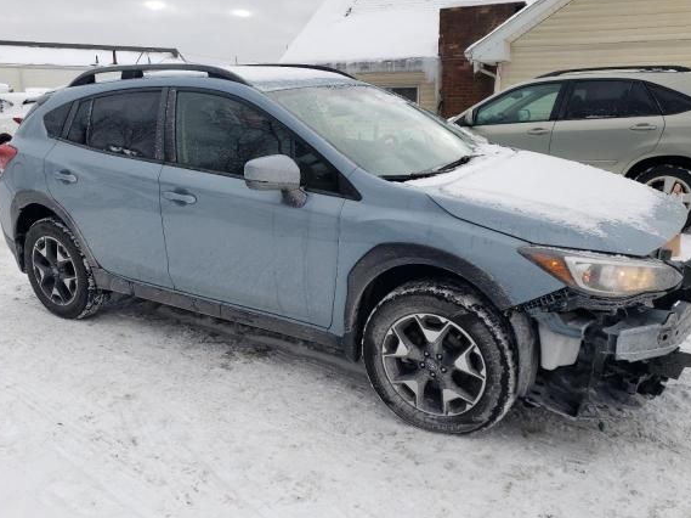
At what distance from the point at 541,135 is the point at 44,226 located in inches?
218

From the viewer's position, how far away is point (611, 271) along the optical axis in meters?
2.52

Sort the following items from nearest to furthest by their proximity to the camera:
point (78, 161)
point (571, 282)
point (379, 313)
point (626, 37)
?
point (571, 282) < point (379, 313) < point (78, 161) < point (626, 37)

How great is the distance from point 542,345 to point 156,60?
47314mm

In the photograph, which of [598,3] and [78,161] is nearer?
[78,161]

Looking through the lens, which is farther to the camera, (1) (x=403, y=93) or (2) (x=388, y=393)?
(1) (x=403, y=93)

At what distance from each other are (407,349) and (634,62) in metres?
11.1

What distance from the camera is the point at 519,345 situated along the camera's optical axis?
107 inches

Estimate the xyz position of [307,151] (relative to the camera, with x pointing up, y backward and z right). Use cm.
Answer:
(55, -320, -19)

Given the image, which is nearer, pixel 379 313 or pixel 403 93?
pixel 379 313

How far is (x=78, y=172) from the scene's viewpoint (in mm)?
4143

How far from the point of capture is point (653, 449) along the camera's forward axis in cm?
289

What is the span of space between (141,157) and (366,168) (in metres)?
1.57

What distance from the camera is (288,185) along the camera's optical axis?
10.1ft

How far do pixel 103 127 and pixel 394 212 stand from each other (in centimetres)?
229

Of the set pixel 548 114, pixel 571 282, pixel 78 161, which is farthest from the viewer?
pixel 548 114

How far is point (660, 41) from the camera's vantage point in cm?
1163

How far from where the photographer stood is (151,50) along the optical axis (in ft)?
163

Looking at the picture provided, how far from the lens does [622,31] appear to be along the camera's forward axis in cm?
1179

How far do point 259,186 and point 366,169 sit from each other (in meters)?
0.54

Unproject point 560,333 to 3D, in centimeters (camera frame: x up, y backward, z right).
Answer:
(-32, -262, 92)

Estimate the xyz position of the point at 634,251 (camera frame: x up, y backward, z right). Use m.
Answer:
(0.03, -2.63, 1.24)

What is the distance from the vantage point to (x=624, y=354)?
2.54 m
